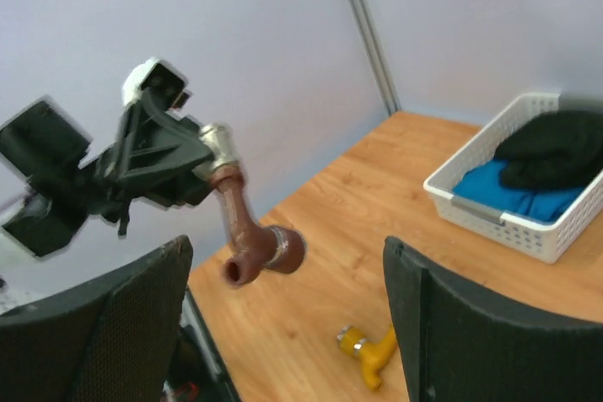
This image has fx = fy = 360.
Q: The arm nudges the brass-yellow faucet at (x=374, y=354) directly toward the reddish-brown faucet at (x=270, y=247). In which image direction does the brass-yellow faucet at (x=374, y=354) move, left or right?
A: left
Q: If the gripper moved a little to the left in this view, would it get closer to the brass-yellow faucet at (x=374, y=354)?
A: no
